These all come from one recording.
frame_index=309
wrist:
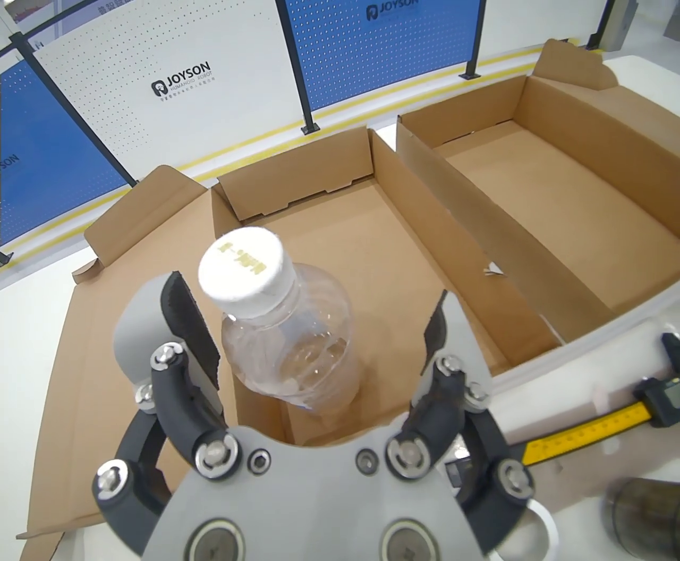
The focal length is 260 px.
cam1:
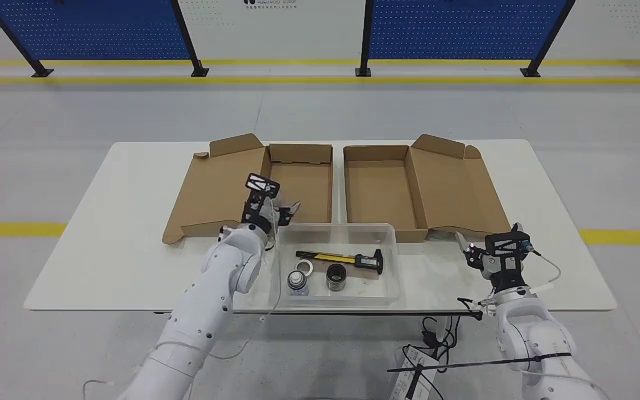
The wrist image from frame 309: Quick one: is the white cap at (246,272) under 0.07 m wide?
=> Yes
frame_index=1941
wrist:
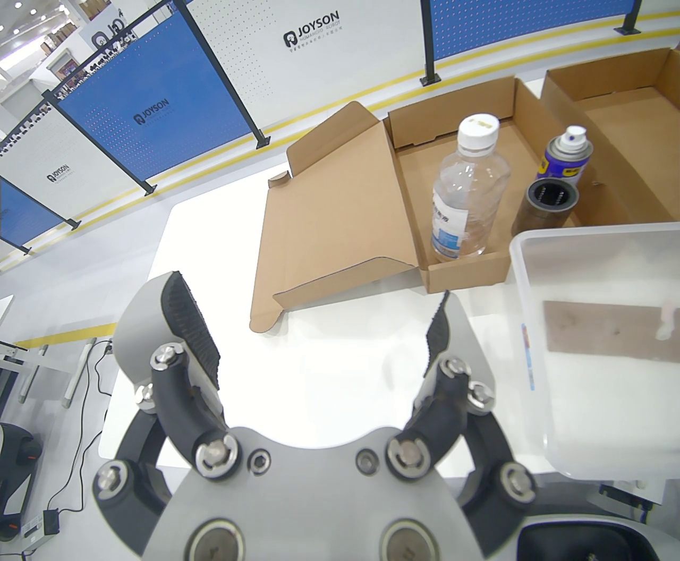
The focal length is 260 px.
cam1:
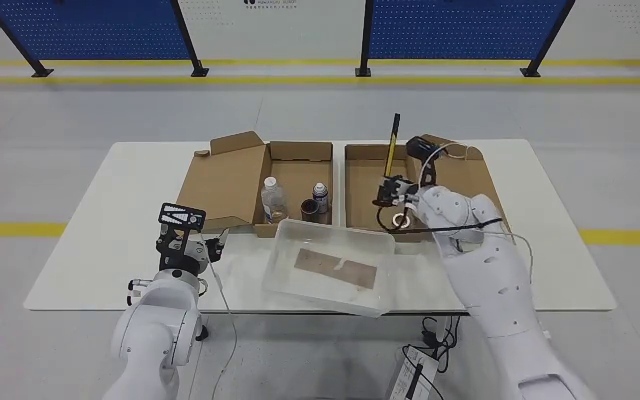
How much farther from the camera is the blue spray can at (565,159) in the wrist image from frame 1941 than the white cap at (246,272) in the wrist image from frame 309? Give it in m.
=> 0.173
